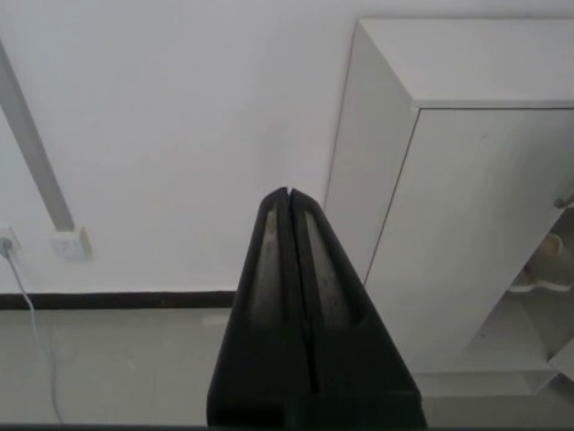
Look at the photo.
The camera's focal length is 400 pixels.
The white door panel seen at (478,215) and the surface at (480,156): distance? Looks like 93 millimetres.
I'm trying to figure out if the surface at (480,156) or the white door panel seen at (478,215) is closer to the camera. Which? The surface at (480,156) is closer.
